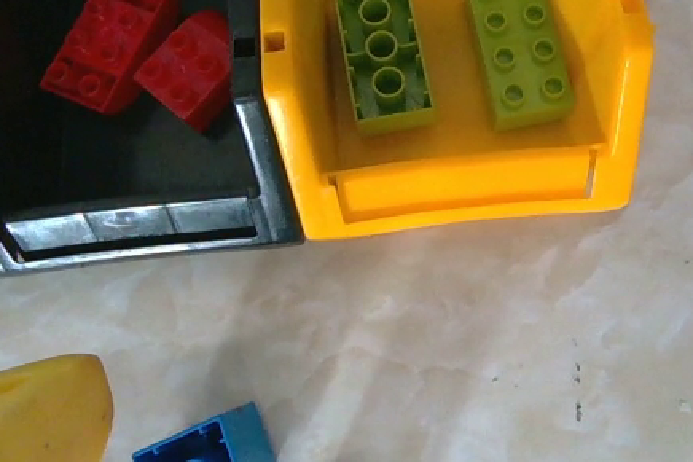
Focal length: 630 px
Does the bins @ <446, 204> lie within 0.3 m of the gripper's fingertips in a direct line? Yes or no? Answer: yes
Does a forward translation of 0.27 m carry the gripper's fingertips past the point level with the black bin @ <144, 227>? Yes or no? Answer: yes
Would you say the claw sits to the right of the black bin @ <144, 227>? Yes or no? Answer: yes
